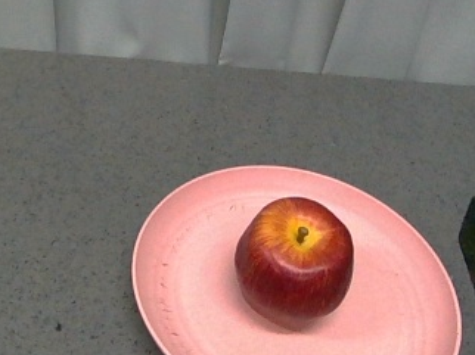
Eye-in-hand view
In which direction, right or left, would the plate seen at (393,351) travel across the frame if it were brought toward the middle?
left
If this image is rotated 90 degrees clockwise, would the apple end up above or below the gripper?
below
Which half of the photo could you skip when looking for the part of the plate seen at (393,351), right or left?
left
